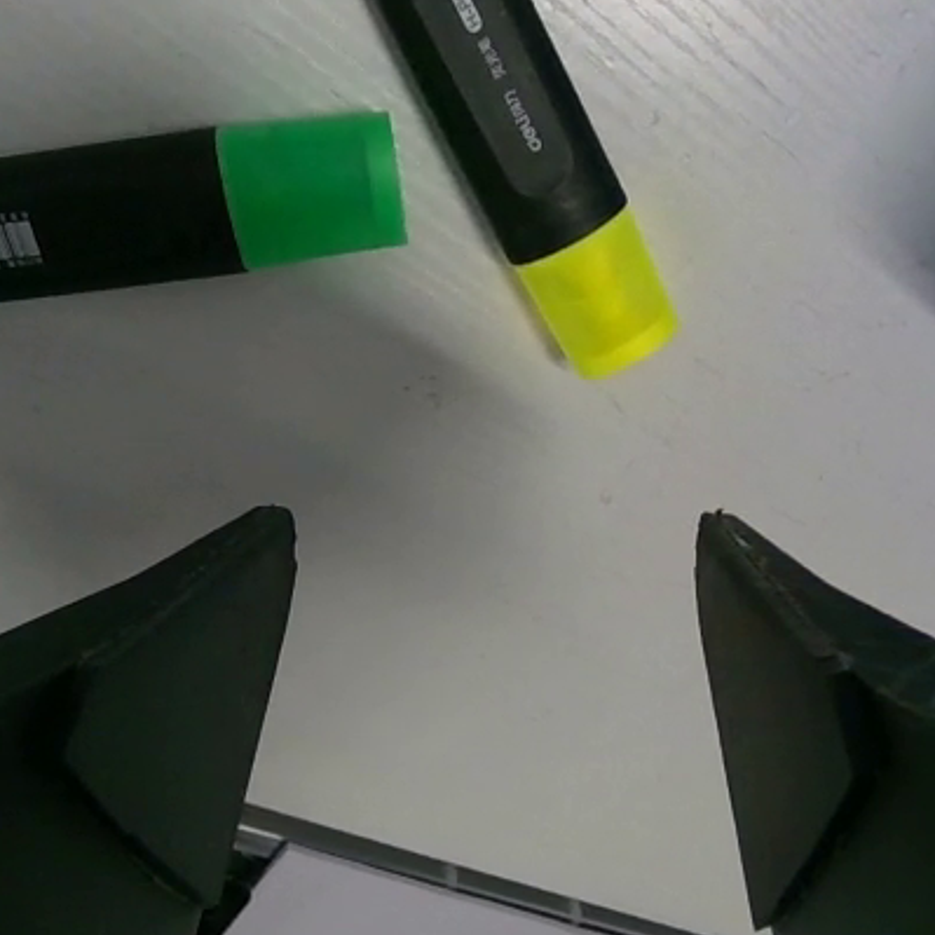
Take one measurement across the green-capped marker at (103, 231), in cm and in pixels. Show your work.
Real span ≈ 2.6 cm
Edges: (91, 143), (112, 289)
Apparent span = √((112 - 91)² + (289 - 143)²) = 148 px
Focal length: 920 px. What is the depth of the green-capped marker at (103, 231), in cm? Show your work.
Distance from the camera = focal length × real span / apparent span = 920 × 2.6 / 148 = 16.2 cm
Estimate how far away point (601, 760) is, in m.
0.284
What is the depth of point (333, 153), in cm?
16.9
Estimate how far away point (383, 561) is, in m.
0.231
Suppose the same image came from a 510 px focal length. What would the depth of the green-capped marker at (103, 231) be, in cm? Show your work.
Distance from the camera = focal length × real span / apparent span = 510 × 2.6 / 148 = 9.0 cm
